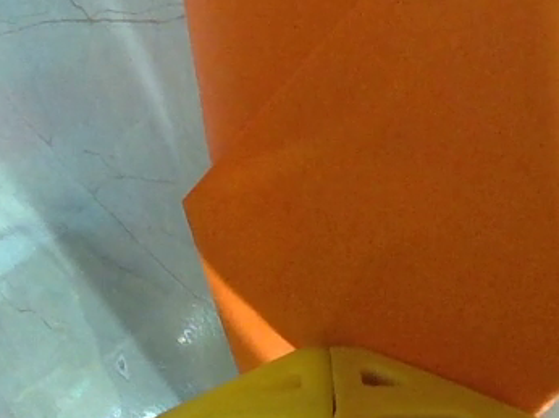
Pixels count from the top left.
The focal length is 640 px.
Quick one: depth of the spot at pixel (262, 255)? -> 3 in
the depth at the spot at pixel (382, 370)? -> 3 in
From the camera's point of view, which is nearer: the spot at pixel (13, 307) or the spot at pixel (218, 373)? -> the spot at pixel (218, 373)
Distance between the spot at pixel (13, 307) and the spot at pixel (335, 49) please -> 7 in
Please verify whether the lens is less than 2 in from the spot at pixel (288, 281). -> no
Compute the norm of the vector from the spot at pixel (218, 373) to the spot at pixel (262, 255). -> 2 in
